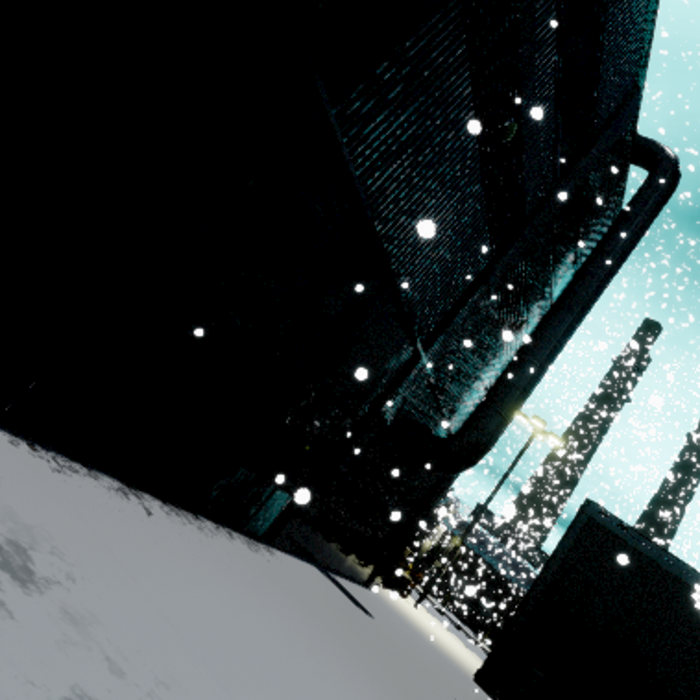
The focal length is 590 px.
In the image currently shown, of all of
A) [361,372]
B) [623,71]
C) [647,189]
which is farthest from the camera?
[647,189]

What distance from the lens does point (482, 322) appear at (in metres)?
15.5

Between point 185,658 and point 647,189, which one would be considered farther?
point 647,189

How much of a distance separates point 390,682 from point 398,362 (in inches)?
229

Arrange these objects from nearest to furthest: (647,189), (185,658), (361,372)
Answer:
1. (185,658)
2. (361,372)
3. (647,189)

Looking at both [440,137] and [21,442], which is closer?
[21,442]

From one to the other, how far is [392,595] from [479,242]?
846 centimetres

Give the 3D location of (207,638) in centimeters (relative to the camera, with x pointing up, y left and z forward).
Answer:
(-243, 116, 561)

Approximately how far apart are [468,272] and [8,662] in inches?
446

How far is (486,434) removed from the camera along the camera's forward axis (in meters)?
14.9

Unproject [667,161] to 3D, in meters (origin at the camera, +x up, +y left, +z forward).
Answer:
(5.89, -9.95, 16.79)

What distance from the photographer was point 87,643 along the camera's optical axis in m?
3.99

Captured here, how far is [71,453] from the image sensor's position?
24.6 feet

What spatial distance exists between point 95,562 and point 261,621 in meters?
2.69

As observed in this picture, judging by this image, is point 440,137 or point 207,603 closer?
point 207,603

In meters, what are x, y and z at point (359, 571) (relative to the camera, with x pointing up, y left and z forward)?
(-6.40, -0.45, 18.38)

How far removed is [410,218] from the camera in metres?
10.2

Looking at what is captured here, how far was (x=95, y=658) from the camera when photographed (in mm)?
3924

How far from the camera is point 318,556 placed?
50.2ft

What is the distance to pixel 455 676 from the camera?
1625cm

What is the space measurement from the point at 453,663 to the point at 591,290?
11.9m

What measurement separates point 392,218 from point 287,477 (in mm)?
5396

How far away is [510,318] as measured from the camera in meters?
17.1
